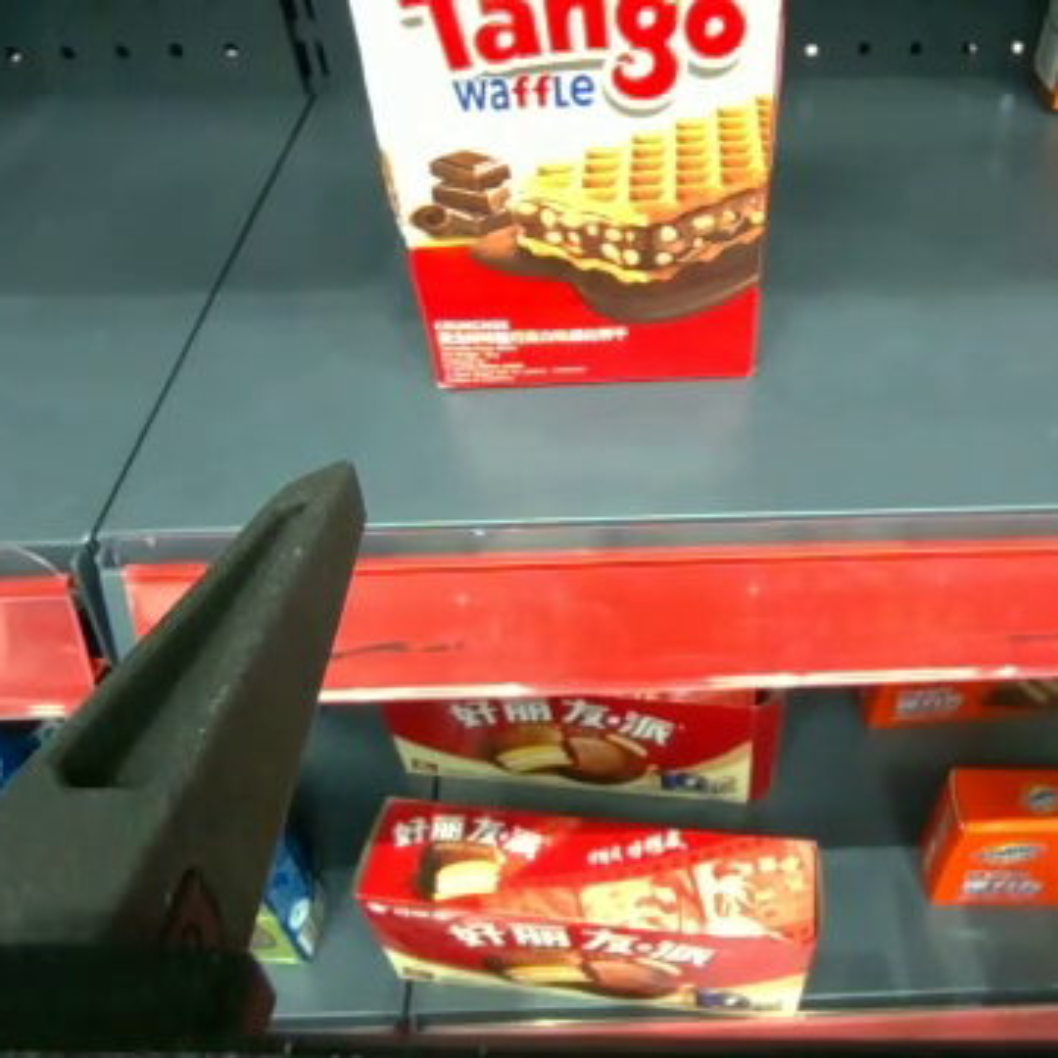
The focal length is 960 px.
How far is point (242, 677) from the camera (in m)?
0.086
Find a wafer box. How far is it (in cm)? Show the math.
Location: (589, 204)
Edge pixels: (389, 193), (768, 193)
Size in the image = 768 - 389 = 379 px
Physical size ~ 9.2 cm
Depth = focal length * physical size / size in the image = 960 * 9.2 / 379 = 23.3 cm
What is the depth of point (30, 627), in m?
0.230
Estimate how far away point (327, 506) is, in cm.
10.9
